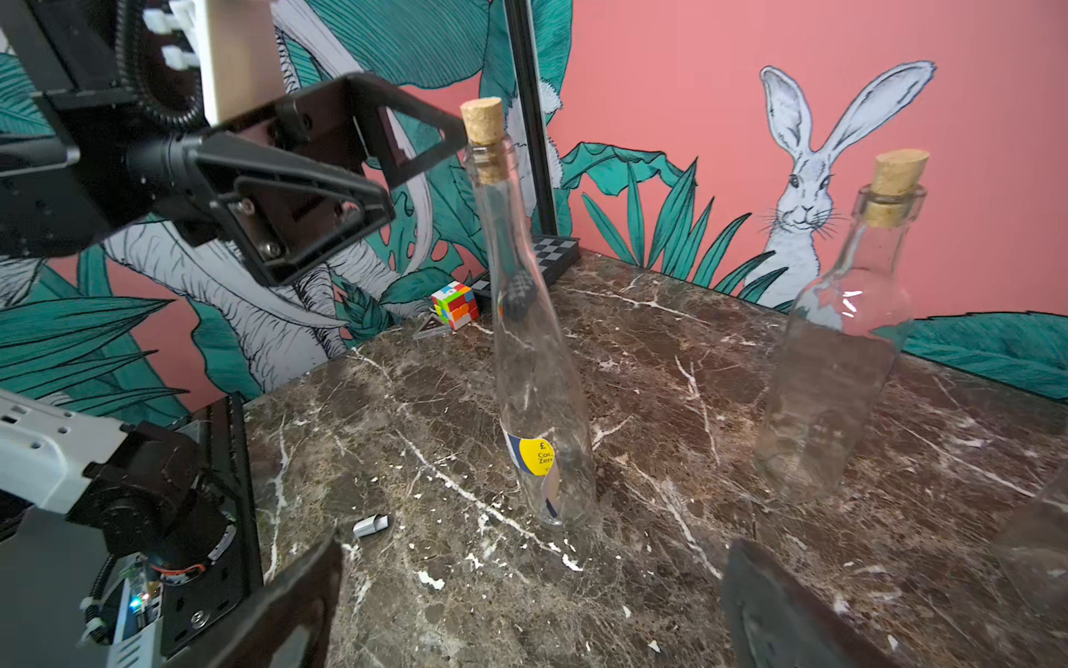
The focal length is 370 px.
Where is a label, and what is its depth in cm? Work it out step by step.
Position in the image: (532, 451)
Edges: (509, 452), (554, 460)
Span in pixels = √((554 − 509)² + (460 − 452)²) = 46 px
Actual span ≈ 3.4 cm
Distance from the camera = focal length × actual span / span in pixels = 370 × 3.4 / 46 = 27.3 cm
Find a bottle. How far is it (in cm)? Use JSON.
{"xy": [851, 316], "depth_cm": 23.9}
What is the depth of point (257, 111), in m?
0.199
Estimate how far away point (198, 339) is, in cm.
60.0
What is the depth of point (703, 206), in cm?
61.5
